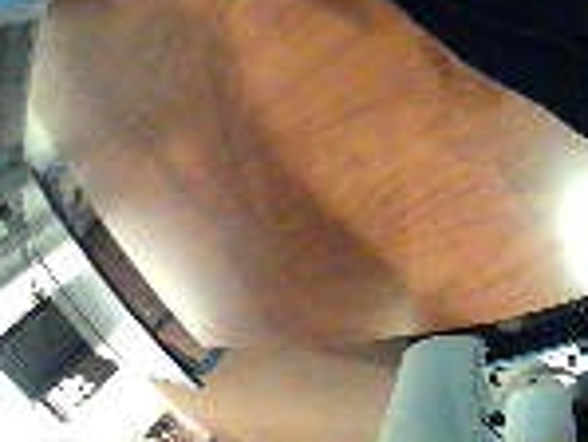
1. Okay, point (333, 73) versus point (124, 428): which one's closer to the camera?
point (333, 73)
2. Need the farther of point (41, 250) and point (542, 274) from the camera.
point (41, 250)
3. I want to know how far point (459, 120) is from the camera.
approximately 0.17 meters
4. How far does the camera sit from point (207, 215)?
approximately 0.33 meters
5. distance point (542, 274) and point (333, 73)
approximately 0.22 meters
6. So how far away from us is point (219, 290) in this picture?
approximately 0.40 meters
